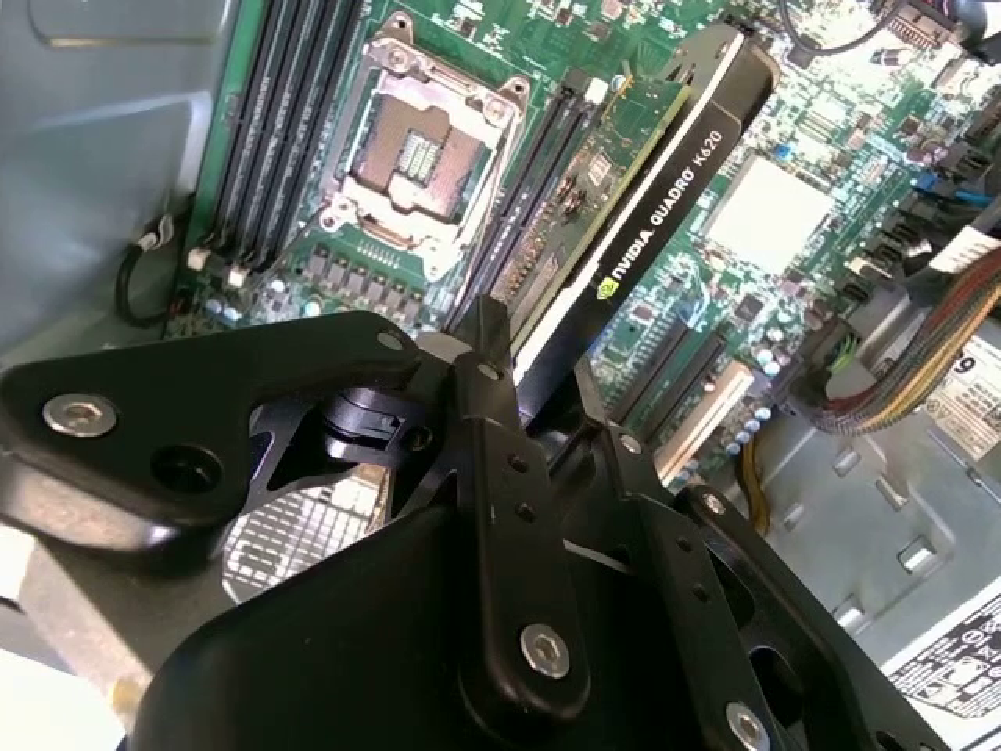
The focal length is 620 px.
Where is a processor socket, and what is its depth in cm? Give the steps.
Location: (426, 136)
Endpoints: (343, 117), (499, 180)
Apparent span = √((499 − 343)² + (180 − 117)²) = 168 px
Physical span ≈ 7.5 cm
Distance from the camera = focal length × physical span ÷ apparent span = 620 × 7.5 ÷ 168 = 27.7 cm
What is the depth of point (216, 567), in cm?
7.0
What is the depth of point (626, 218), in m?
0.124
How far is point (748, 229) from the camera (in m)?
0.293
